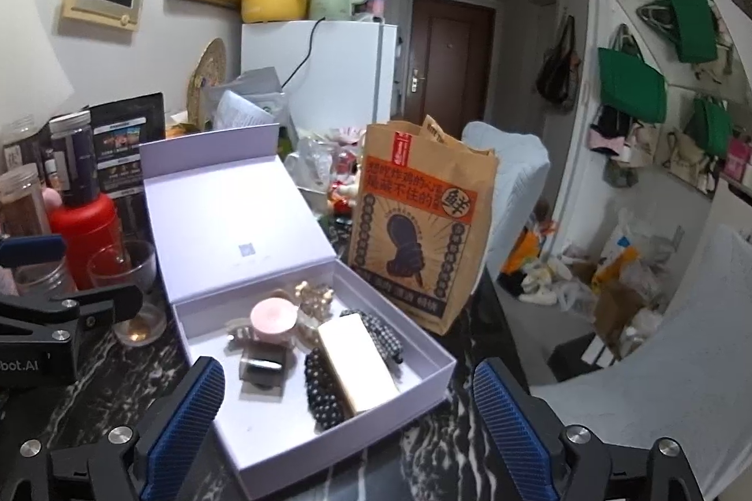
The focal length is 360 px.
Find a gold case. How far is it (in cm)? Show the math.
Location: (357, 366)
Edges: (332, 373), (378, 350)
Apparent size = √((378 − 332)² + (373 − 350)²) = 51 px
Actual size ≈ 4.8 cm
Distance = focal length × actual size / apparent size = 360 × 4.8 / 51 = 33.9 cm
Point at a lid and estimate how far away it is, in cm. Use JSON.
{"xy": [236, 219], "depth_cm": 46.2}
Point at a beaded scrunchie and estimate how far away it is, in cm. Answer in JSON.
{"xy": [323, 401], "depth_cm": 31.3}
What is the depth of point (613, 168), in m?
1.569
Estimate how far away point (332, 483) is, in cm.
26.4
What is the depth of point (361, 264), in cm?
46.9
